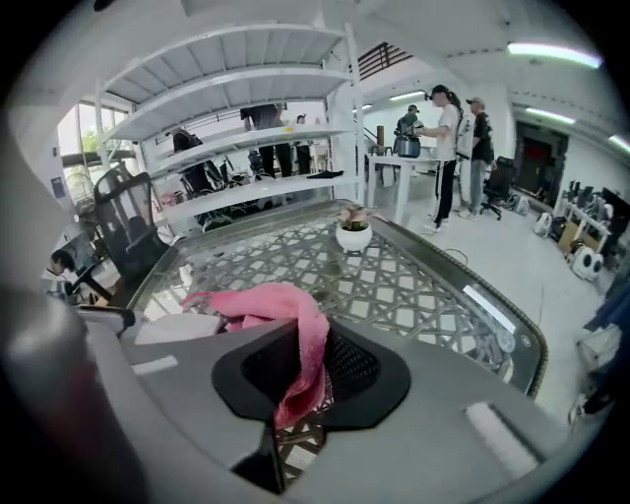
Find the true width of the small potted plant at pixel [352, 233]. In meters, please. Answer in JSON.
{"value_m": 0.057}

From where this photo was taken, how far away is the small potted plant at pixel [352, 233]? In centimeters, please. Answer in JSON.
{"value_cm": 23.3}

